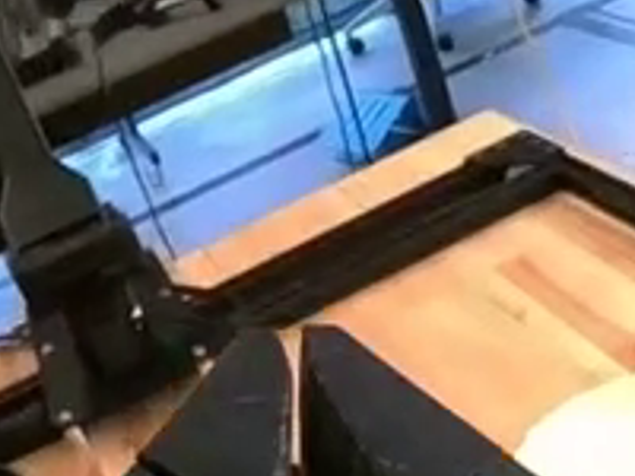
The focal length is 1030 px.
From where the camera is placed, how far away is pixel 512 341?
2.266 ft

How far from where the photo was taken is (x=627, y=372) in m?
0.63

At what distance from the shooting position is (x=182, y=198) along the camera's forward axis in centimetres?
322.9

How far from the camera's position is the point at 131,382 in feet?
2.44

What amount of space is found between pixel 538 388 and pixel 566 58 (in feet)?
9.33

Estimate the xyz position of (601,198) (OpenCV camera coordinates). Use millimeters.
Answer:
(207, -31, 796)

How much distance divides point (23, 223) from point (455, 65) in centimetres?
298.8

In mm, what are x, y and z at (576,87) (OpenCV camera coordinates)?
(748, -448, 3133)

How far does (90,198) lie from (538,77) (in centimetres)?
275.6

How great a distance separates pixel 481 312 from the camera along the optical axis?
72.8 centimetres

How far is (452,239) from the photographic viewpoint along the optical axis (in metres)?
0.82

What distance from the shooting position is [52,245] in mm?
693

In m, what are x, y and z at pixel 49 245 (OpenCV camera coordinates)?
(-0.185, 0.005, 0.692)

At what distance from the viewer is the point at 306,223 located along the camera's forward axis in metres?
0.91

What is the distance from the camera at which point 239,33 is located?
106.1cm
